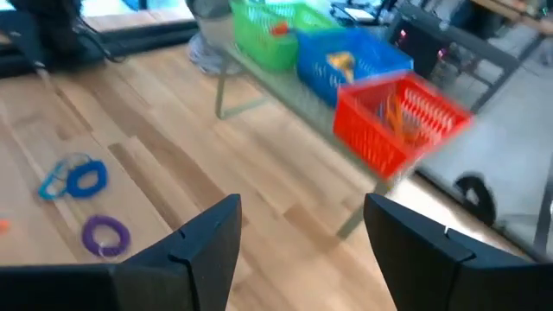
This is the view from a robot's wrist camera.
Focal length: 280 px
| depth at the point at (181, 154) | 44.4 cm |
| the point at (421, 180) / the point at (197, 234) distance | 55.5 cm |
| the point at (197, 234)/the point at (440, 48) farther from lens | the point at (440, 48) |
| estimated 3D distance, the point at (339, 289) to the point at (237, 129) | 31.3 cm |
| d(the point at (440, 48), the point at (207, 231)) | 316.0 cm |
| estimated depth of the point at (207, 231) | 7.2 cm |
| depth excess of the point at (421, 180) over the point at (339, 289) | 18.4 cm |
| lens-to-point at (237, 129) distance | 51.5 cm |
